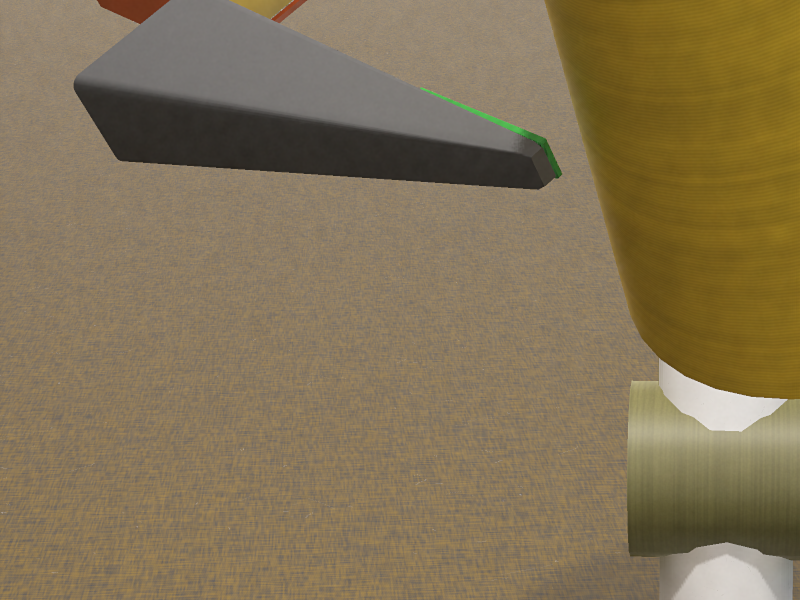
From the lens, point (x=250, y=381) is about 157.1 cm away.
From the lens, point (x=670, y=86) is about 33.0 cm away.
From the lens, point (x=704, y=327) is about 35.9 cm away.
From the lens, point (x=646, y=542) is about 90.9 cm away.
From the lens, point (x=687, y=489) is about 89.2 cm away.
From the lens, point (x=725, y=528) is about 89.6 cm away.
